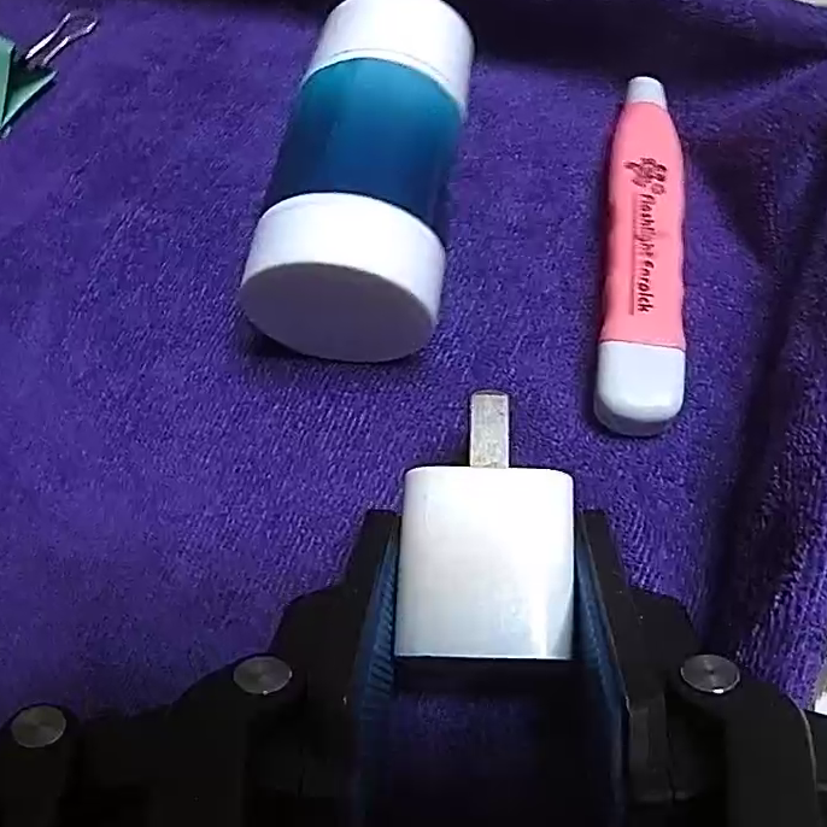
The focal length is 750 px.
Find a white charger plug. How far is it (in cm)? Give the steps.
Location: (485, 562)
Opposite edges: (401, 531), (575, 534)
Apparent size = √((575 − 401)² + (534 − 531)²) = 174 px
Physical size ≈ 2.5 cm
Distance = focal length × physical size ÷ apparent size = 750 × 2.5 ÷ 174 = 10.8 cm
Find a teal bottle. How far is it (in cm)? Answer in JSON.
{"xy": [364, 182], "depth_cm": 12.3}
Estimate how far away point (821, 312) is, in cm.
12.0
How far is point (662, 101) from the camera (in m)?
0.17
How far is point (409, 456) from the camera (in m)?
0.14
